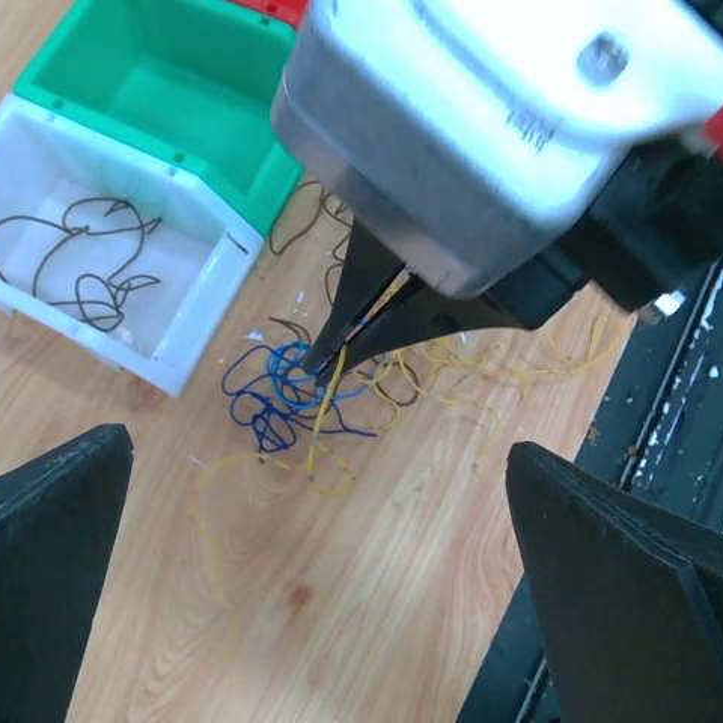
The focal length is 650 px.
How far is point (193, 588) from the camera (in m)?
0.41
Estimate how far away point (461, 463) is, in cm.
42.3
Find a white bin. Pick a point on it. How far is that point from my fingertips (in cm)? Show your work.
Where the fingertips would meet: pixel (315, 449), depth: about 14.9 cm
White bin: pixel (38, 164), depth: about 44.6 cm
Forward = object depth - fingertip depth = 44.6 - 14.9 = 29.7 cm
Right of the fingertips: about -19.3 cm
Down from the fingertips: about -15.9 cm
Distance = sqrt(forward^2 + right^2 + down^2) = sqrt(29.7^2 + (-19.3)^2 + (-15.9)^2) = 38.8 cm
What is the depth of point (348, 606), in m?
0.40
